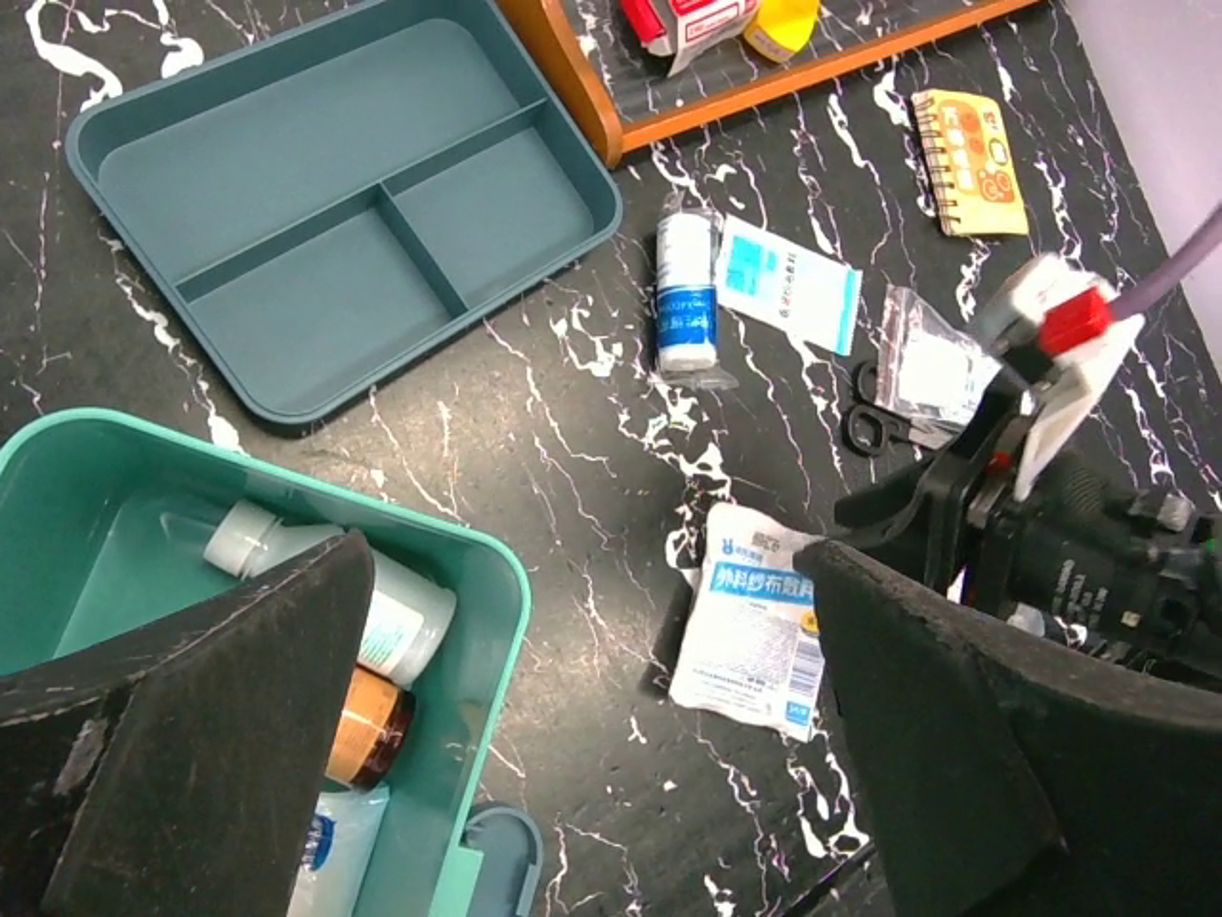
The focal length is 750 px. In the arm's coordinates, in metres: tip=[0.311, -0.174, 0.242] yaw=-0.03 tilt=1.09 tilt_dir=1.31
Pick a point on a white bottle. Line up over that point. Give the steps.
White bottle: at (409, 619)
Going straight down, the gripper lands at: (419, 578)
Gap right in the picture ≈ -0.004 m
Gap up in the picture ≈ -0.017 m
Picture right, in the arm's axes = (cos(yaw), sin(yaw)) = (cos(-0.03), sin(-0.03)) = (1.000, -0.030)
Picture up, in the arm's axes = (-sin(yaw), cos(yaw)) = (0.030, 1.000)
Move = gap right * picture right + gap up * picture up = -0.004 * (1.000, -0.030) + (-0.017) * (0.030, 1.000) = (-0.005, -0.017) m
Target = tip + move = (0.311, -0.174) + (-0.005, -0.017) = (0.306, -0.191) m
Length of the move = sqrt((-0.005)^2 + (-0.017)^2) = 0.018 m
Lined up before the move (within 0.02 m)? 0.018 < 0.02, so yes
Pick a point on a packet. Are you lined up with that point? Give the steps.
Packet: at (749, 658)
Going straight down, the gripper lands at: (419, 578)
Gap right in the picture ≈ 0.178 m
Gap up in the picture ≈ -0.040 m
Picture right, in the arm's axes = (cos(yaw), sin(yaw)) = (cos(-0.03), sin(-0.03)) = (1.000, -0.030)
Picture up, in the arm's axes = (-sin(yaw), cos(yaw)) = (0.030, 1.000)
Move = gap right * picture right + gap up * picture up = 0.178 * (1.000, -0.030) + (-0.040) * (0.030, 1.000) = (0.177, -0.045) m
Target = tip + move = (0.311, -0.174) + (0.177, -0.045) = (0.488, -0.219) m
Length of the move = sqrt(0.177^2 + (-0.045)^2) = 0.183 m
Lined up (within 0.02 m)? 0.183 >= 0.02, so no
